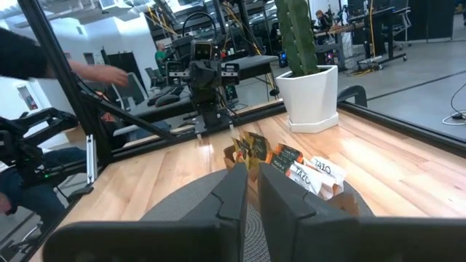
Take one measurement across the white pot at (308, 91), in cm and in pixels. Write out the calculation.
Actual size ~ 13.6 cm
Edge pixels: (307, 76), (318, 132)
Size in pixels = sqrt((318 - 307)**2 + (132 - 76)**2) = 57 px
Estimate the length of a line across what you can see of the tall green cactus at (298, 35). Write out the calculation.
Actual size ~ 6.9 cm
Edge pixels: (282, 39), (313, 33)
Size in pixels = sqrt((313 - 282)**2 + (39 - 33)**2) = 32 px
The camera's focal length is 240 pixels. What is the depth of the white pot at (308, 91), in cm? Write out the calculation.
Depth = focal length * actual size / size in pixels = 240 * 13.6 / 57 = 57.3 cm
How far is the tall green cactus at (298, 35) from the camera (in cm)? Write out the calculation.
Depth = focal length * actual size / size in pixels = 240 * 6.9 / 32 = 51.8 cm
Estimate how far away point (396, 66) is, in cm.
406.4
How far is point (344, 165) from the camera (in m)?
0.42
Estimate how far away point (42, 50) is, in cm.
63.6
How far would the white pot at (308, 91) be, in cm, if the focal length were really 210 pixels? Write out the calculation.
Depth = focal length * actual size / size in pixels = 210 * 13.6 / 57 = 50.1 cm
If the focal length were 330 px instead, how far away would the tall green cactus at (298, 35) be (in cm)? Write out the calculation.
Depth = focal length * actual size / size in pixels = 330 * 6.9 / 32 = 71.2 cm
